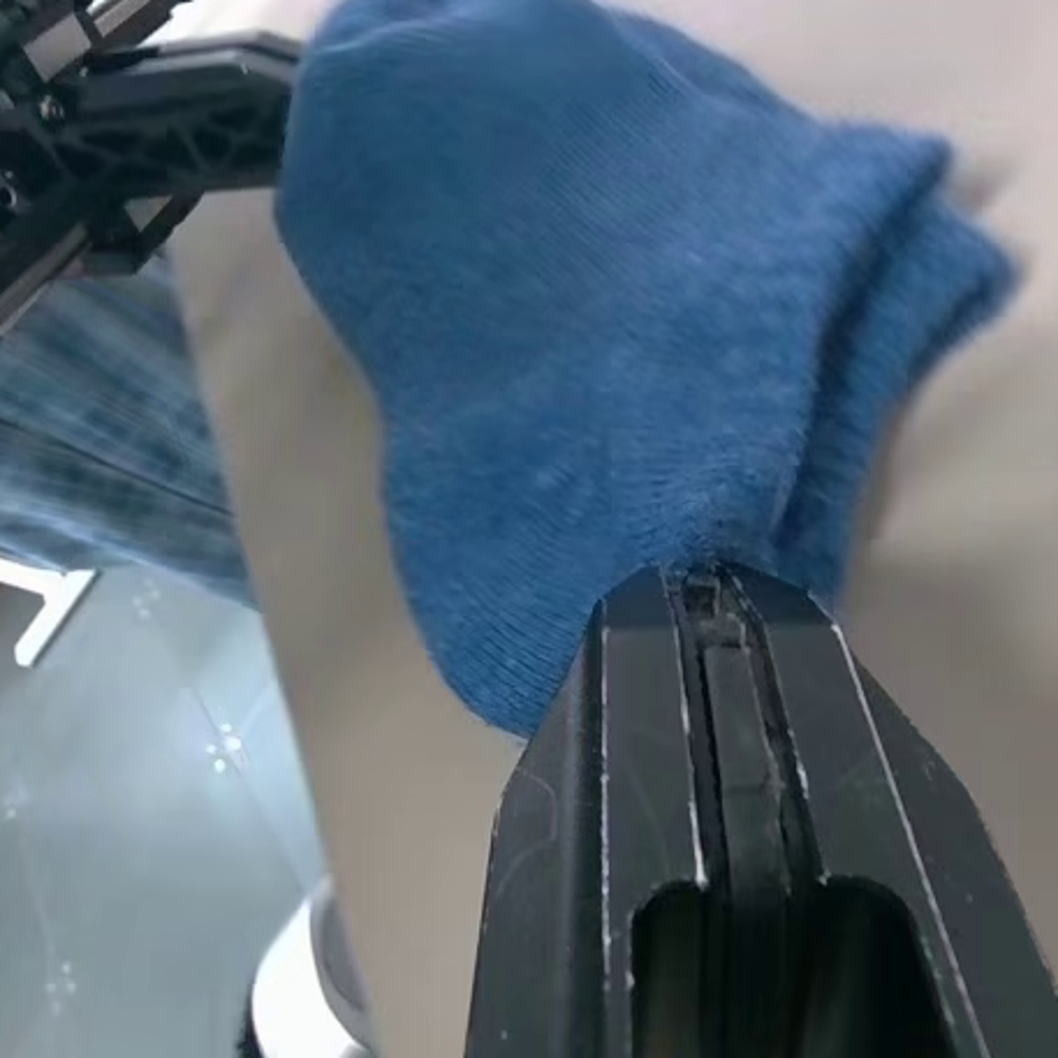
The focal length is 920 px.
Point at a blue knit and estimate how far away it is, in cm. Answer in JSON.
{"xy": [612, 364], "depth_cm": 12.2}
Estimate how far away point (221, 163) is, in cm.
20.1
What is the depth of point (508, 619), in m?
0.110
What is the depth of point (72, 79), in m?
0.197
